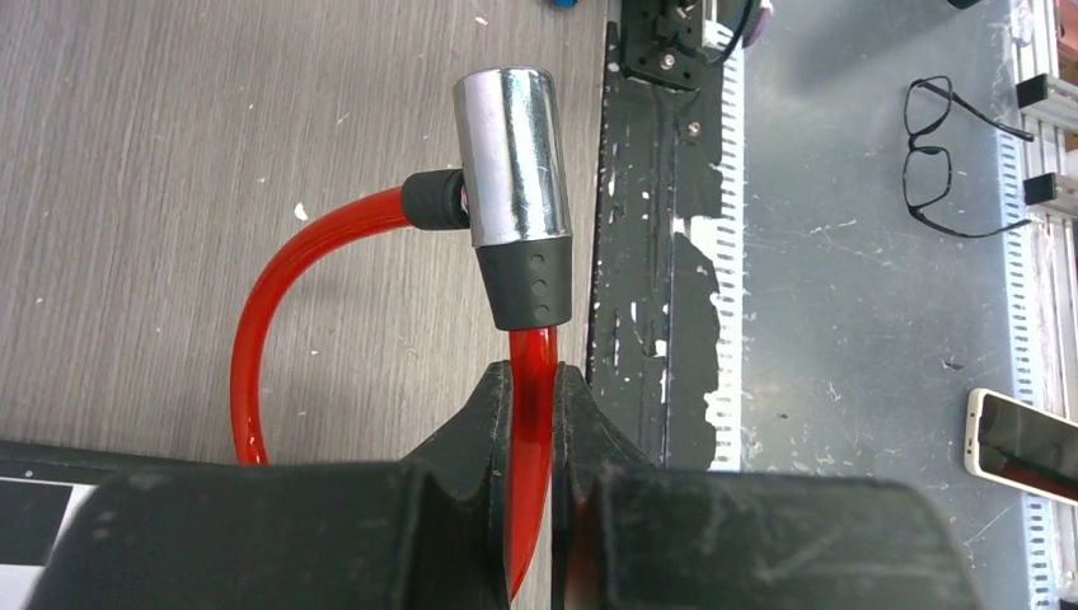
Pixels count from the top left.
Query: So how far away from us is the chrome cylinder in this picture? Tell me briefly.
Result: The camera is 122 millimeters from the chrome cylinder.
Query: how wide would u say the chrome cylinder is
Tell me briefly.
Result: Looks like 23 millimeters.
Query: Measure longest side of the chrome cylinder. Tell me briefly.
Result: It comes to about 39 millimeters.
